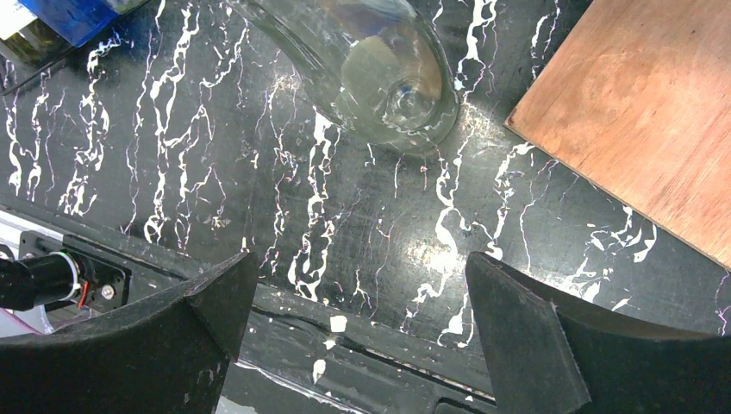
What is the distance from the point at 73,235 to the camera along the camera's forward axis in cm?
50.5

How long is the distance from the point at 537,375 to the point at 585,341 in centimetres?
2.4

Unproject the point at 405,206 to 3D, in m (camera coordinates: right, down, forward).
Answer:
(0.038, -0.004, 0.362)

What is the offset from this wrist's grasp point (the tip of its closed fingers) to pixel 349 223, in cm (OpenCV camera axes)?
(-1.5, -0.6, 23.2)

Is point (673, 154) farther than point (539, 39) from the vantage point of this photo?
No

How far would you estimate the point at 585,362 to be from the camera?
0.071 meters

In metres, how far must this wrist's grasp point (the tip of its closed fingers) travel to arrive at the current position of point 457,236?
0.219

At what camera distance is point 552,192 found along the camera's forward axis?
1.057 feet

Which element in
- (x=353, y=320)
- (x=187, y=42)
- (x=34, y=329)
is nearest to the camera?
(x=353, y=320)

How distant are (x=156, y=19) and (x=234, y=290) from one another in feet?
1.455

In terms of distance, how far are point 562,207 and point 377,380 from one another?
9.81 inches

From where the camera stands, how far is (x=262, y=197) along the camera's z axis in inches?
16.11

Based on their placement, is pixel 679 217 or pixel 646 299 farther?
pixel 646 299

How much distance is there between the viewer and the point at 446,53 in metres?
0.338

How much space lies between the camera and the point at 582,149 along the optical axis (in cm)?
30.2

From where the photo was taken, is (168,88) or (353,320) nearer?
(353,320)

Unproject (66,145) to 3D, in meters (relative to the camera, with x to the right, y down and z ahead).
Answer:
(-0.398, -0.087, 0.492)

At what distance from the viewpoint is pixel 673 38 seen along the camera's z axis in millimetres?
277

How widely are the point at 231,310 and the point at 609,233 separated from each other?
31.4 cm

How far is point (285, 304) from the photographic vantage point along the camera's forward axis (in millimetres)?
414

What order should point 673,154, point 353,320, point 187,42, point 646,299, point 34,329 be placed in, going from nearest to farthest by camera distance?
point 673,154, point 646,299, point 353,320, point 187,42, point 34,329

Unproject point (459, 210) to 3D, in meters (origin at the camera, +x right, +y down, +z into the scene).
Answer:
(0.087, 0.000, 0.347)

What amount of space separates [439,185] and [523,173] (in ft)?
0.244

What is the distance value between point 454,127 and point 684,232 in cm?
19.7

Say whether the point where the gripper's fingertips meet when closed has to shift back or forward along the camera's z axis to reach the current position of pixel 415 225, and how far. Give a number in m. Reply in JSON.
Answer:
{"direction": "forward", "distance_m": 0.212}

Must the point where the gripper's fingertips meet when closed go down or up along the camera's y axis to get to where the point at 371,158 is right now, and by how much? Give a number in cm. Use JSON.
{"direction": "up", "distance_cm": 7.1}

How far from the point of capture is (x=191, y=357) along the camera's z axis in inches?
3.59
